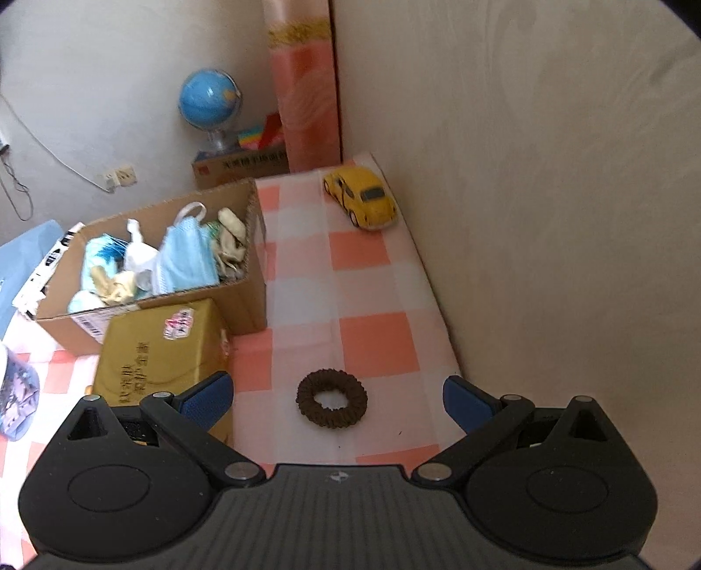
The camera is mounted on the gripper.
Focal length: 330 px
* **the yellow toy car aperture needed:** 5.1 cm
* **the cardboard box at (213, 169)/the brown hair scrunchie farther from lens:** The cardboard box
